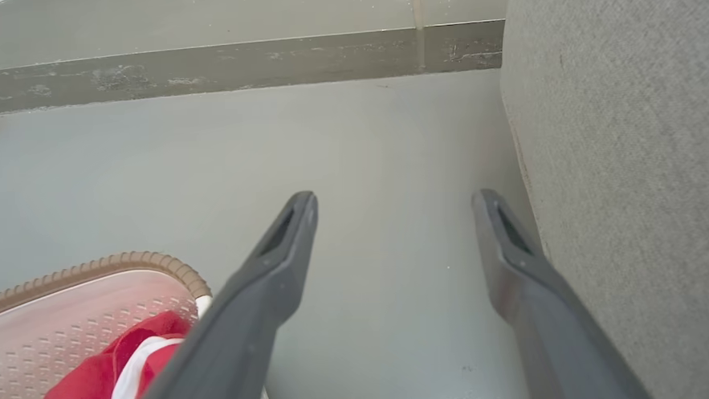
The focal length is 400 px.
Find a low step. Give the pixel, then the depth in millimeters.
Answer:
(188,69), 544 millimeters

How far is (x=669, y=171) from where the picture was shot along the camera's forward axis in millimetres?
124

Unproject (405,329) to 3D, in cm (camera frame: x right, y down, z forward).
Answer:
(4.5, 11.4, 35.1)

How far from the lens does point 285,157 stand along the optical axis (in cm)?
48.3

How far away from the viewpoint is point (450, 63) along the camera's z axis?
510 mm

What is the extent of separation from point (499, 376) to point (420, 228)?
0.149 meters

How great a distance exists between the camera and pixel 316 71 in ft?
1.750

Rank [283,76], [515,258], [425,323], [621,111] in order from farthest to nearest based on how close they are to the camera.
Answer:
[283,76] → [425,323] → [621,111] → [515,258]

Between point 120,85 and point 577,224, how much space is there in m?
0.614

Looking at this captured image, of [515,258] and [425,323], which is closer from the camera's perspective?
[515,258]

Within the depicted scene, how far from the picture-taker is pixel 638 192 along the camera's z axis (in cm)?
14.0

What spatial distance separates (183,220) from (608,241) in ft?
1.375

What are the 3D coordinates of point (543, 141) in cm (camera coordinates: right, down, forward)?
(11.6, -3.5, 23.3)

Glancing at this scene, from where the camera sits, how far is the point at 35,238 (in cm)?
47.7

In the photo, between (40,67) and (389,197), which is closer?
(389,197)

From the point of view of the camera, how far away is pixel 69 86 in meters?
0.577

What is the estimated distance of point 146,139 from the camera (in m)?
0.540

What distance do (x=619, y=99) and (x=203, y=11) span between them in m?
0.583
